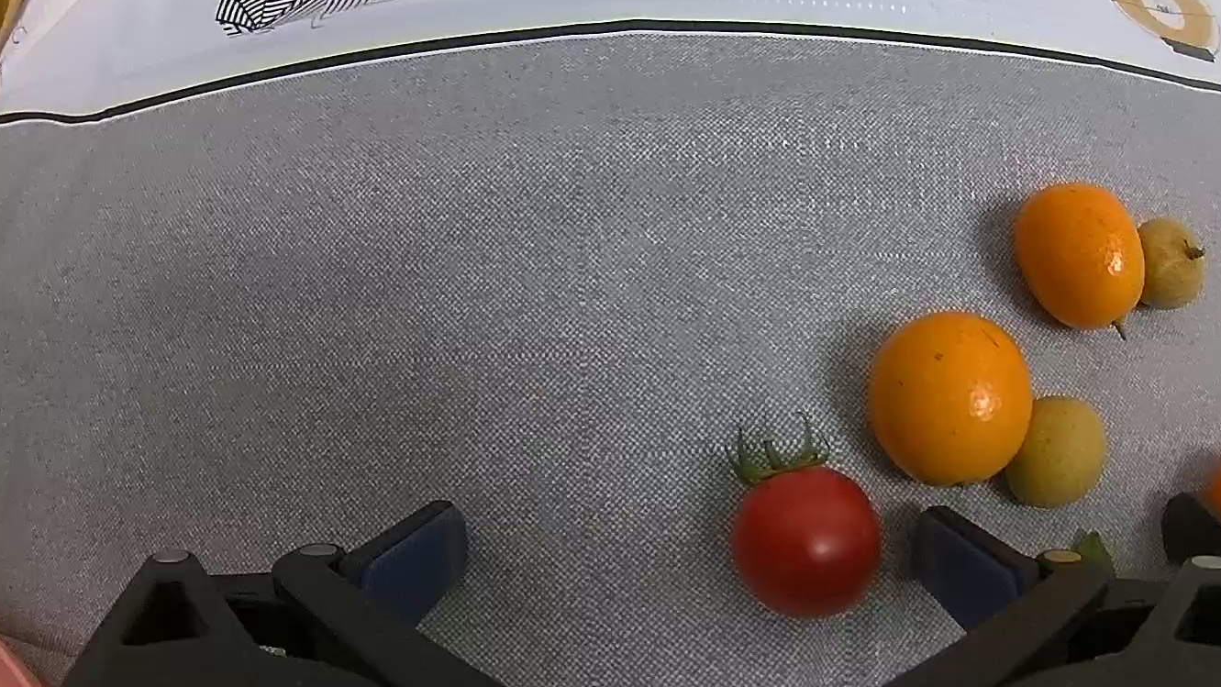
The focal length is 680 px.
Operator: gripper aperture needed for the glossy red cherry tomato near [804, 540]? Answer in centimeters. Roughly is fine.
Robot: Approximately 3 cm.
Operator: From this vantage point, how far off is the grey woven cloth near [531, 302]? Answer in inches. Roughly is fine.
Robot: Roughly 6 in.
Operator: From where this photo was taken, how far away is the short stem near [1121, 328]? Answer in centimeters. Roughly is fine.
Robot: Around 16 cm.
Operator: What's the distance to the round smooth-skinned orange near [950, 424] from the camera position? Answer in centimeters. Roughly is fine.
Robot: It's 13 cm away.
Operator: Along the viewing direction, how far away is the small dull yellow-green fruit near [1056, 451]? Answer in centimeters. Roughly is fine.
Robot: About 14 cm from the camera.
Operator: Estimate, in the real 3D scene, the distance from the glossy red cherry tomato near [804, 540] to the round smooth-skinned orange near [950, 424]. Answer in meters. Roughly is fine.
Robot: 0.04 m or so.
